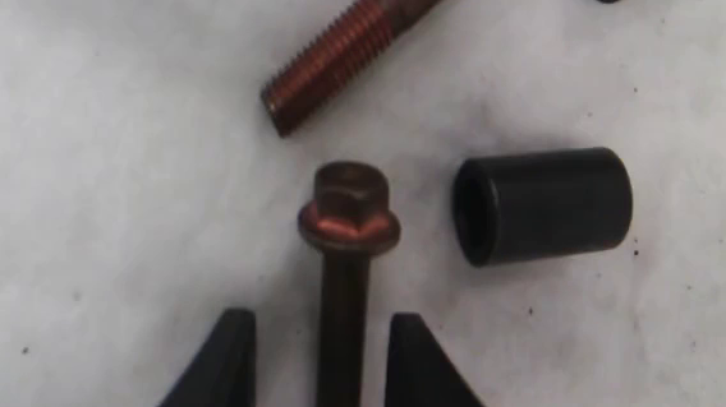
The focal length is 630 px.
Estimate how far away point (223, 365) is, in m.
0.095
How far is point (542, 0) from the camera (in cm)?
12.0
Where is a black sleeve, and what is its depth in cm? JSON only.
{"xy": [543, 206], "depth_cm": 11.0}
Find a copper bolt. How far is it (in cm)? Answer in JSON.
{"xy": [341, 315], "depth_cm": 10.9}
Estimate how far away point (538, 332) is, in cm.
13.6
